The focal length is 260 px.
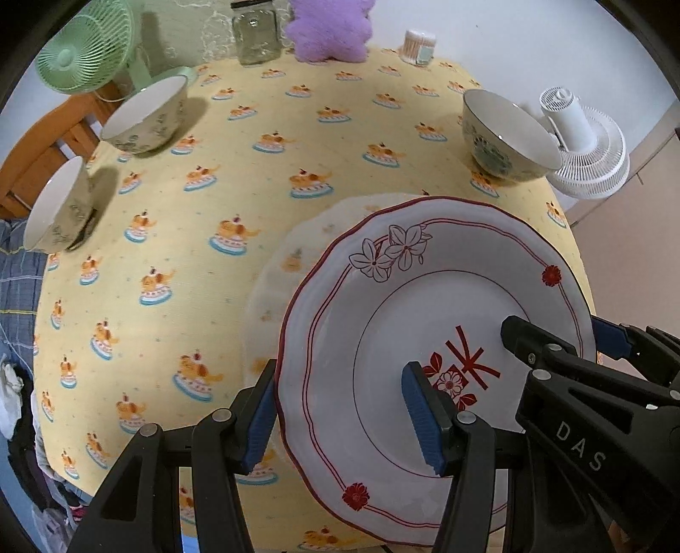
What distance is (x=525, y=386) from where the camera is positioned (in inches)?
2.54

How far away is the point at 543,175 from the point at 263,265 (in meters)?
0.272

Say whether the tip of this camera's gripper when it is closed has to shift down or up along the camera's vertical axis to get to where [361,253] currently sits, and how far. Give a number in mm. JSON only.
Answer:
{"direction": "up", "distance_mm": 54}

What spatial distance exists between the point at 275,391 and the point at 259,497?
0.121 meters

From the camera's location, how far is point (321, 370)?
0.348 feet

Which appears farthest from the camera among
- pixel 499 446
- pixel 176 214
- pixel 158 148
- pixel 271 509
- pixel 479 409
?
pixel 158 148

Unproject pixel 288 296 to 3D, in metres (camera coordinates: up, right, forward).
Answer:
(0.000, -0.030, 0.144)

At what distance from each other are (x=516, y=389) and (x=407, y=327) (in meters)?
0.076

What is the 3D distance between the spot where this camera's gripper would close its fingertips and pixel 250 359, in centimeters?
5.0

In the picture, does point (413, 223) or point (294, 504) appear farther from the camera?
point (294, 504)

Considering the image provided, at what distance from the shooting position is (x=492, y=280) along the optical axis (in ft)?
0.425

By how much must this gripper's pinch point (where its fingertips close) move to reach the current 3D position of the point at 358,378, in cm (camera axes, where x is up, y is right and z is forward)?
(-0.4, 0.7, -1.3)

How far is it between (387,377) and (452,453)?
0.060 m

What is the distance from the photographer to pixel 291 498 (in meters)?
0.142

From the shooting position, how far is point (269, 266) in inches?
5.88

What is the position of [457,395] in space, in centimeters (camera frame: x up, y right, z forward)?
(-5.1, 5.9, 11.9)

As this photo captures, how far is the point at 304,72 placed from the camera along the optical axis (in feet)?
0.925

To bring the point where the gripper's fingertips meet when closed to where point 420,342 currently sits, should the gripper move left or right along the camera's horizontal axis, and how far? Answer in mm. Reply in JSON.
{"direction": "right", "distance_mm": 39}

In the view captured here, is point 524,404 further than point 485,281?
No

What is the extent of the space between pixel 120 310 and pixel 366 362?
0.221m

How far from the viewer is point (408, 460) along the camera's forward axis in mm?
107

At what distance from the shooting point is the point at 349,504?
0.083m

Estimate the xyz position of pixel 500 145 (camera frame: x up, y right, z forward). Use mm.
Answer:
(132, 138, 170)

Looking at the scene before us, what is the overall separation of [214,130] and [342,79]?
19.3 cm

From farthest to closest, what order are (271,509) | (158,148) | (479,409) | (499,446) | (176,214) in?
1. (158,148)
2. (176,214)
3. (271,509)
4. (479,409)
5. (499,446)

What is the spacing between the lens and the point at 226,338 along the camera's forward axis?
0.174 metres

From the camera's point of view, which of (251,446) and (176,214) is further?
(176,214)
